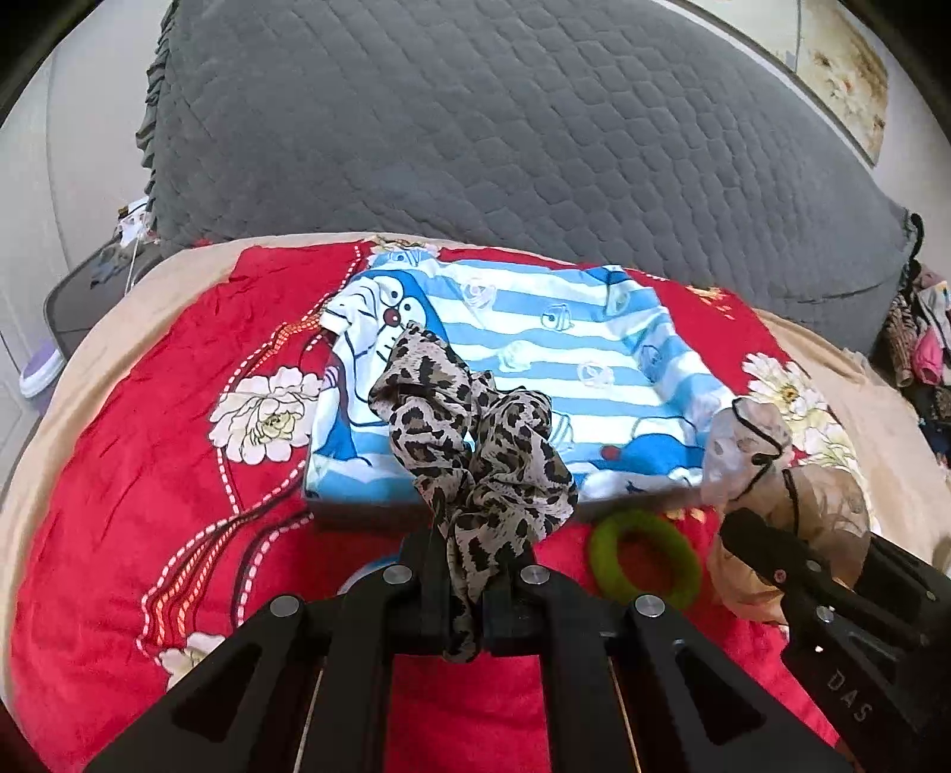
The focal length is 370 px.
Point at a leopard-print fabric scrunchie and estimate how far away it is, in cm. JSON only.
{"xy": [497, 497], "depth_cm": 8.8}
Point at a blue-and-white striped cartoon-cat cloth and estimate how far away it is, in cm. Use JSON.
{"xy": [592, 339], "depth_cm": 35.9}
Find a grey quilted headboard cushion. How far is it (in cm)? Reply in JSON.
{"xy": [569, 129], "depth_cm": 43.3}
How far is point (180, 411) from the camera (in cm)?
22.5
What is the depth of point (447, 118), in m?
0.421
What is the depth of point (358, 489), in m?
0.182
